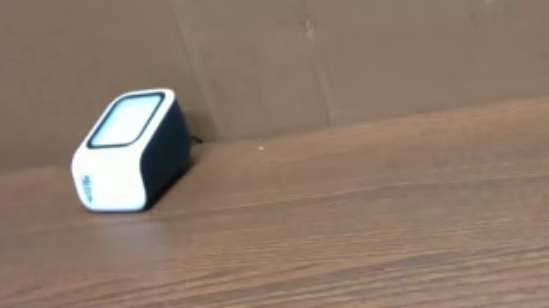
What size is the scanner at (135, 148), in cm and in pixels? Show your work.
Real span: about 14.2 cm
Edges: (82, 202), (180, 105)
Span in pixels = sqrt((180 - 82)^2 + (202 - 105)^2) = 138 px
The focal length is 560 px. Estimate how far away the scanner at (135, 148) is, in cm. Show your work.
Depth = focal length * real span / span in pixels = 560 * 14.2 / 138 = 57.6 cm
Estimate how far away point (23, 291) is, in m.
0.482
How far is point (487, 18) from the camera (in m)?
0.572
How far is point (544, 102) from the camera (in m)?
0.585
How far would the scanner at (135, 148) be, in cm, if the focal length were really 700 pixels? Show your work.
Depth = focal length * real span / span in pixels = 700 * 14.2 / 138 = 72.0 cm
